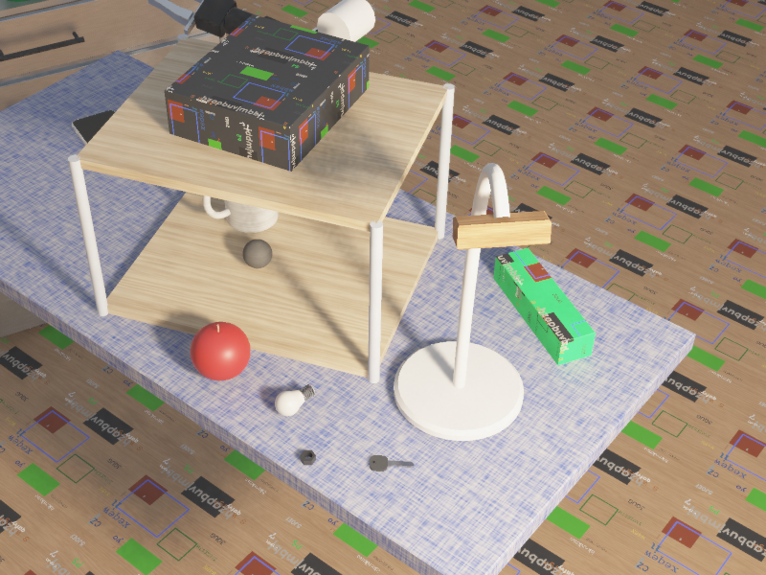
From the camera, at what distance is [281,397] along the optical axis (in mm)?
1405

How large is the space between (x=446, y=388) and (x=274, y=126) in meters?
0.377

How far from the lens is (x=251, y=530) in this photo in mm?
2234

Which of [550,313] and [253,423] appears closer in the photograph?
[253,423]

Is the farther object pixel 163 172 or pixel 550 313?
pixel 550 313

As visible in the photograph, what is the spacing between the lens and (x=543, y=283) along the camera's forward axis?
154.6 cm

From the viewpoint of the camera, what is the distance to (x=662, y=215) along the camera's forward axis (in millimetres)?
2976

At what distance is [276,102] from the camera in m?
1.370

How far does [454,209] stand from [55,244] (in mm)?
1479

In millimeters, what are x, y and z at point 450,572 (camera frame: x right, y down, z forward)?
(72, 303, 1259)

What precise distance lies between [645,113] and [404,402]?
2.126 meters

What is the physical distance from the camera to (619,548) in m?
2.219

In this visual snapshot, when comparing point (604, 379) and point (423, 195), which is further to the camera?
point (423, 195)

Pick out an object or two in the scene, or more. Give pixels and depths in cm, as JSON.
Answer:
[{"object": "box", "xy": [544, 307], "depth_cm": 151.2}, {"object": "ball", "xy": [257, 253], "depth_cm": 157.3}]

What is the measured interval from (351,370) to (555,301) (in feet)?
0.914

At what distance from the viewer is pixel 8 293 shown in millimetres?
1605

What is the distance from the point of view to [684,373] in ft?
8.411

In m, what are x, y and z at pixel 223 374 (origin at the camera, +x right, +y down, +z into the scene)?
(-0.192, 0.105, 1.428)
